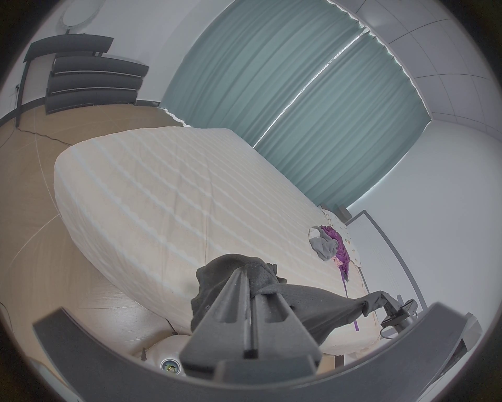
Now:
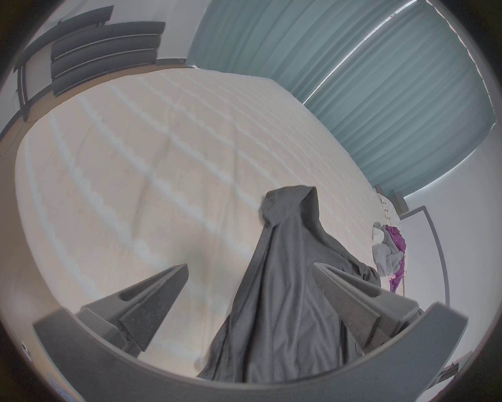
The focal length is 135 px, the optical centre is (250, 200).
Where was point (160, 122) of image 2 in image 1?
[174, 165]
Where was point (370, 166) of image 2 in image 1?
[312, 189]
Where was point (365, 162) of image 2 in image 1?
[308, 187]
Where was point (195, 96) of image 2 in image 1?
[186, 150]
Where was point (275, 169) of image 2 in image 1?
[232, 191]
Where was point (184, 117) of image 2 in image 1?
[185, 163]
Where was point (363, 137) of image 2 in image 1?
[304, 167]
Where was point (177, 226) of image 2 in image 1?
[192, 209]
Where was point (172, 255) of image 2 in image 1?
[191, 219]
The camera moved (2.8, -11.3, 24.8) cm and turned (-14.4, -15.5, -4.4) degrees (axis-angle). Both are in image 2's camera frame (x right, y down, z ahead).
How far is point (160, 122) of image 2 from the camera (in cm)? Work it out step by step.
Match in image 1: (174, 165)
Lens distortion: too large to triangulate
Depth ≈ 19.5 cm
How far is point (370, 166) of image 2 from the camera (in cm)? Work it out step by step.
Match in image 1: (312, 189)
Lens distortion: too large to triangulate
Depth ≈ 120.4 cm
